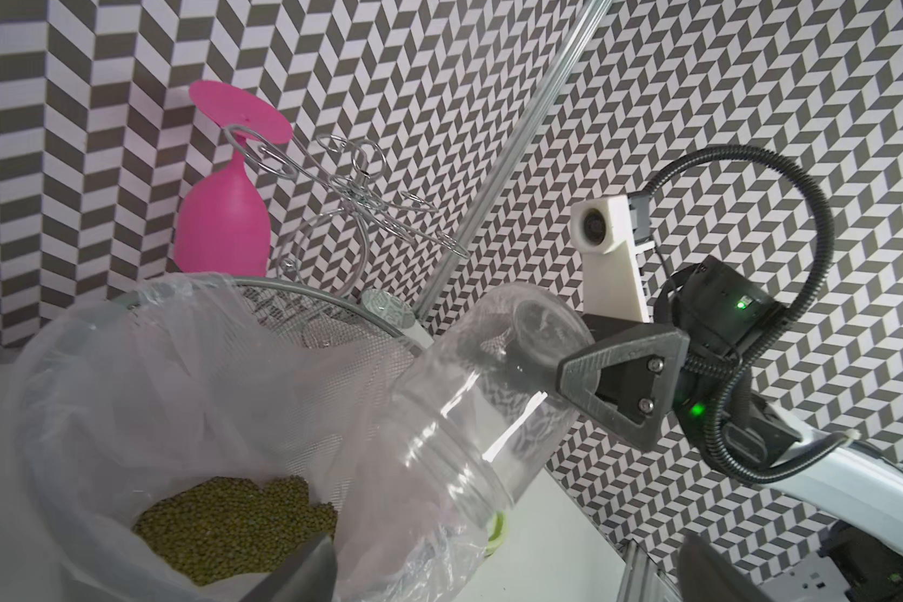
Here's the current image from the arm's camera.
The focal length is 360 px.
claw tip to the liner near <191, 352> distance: 10.3 inches
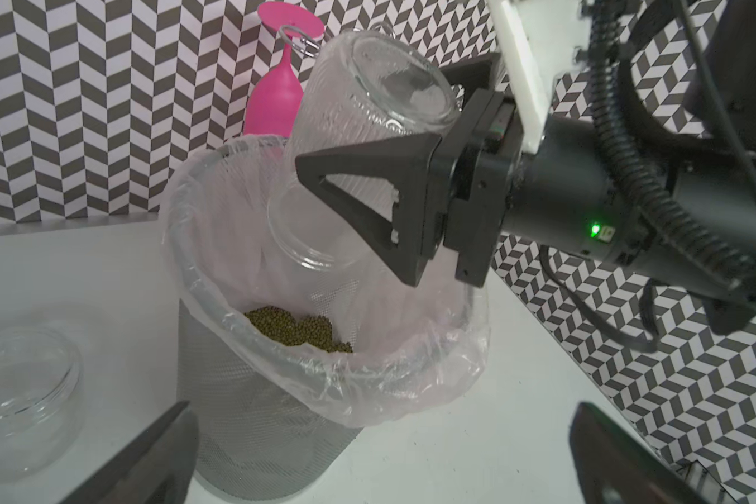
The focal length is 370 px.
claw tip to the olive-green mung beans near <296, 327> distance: 14.2 inches
